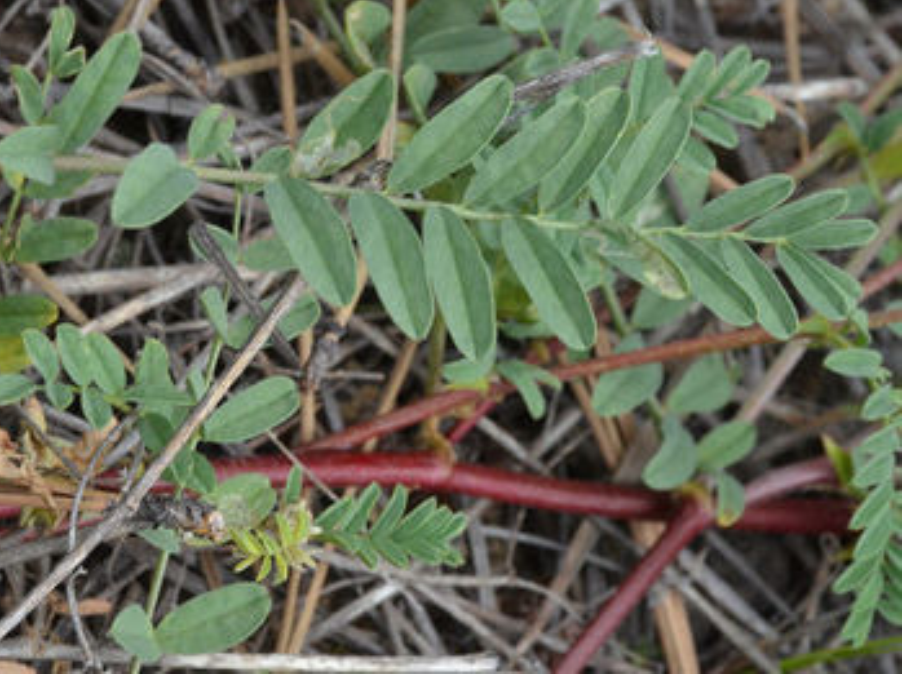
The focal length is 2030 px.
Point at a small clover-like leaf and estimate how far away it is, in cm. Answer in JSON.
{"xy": [151, 187], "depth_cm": 18.0}
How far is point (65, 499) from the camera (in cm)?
20.4
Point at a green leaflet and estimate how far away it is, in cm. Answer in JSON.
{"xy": [461, 282], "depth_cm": 18.7}
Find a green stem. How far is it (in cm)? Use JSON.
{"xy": [404, 202], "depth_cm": 18.7}
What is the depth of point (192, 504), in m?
0.197
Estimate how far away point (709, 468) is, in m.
0.243
